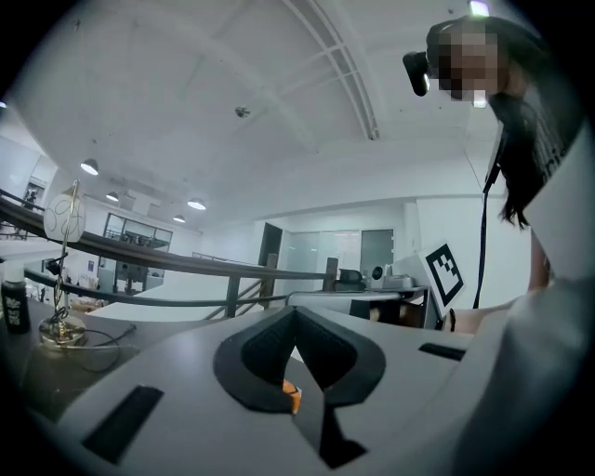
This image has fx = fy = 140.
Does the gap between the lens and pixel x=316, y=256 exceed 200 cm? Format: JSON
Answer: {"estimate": true}
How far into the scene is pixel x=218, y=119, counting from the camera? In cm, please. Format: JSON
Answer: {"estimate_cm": 205.4}
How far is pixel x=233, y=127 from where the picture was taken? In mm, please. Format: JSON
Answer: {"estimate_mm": 2281}
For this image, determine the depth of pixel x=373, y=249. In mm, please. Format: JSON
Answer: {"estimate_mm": 3449}
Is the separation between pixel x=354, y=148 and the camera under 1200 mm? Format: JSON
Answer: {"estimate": false}
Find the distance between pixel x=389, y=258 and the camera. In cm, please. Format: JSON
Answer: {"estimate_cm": 316.3}
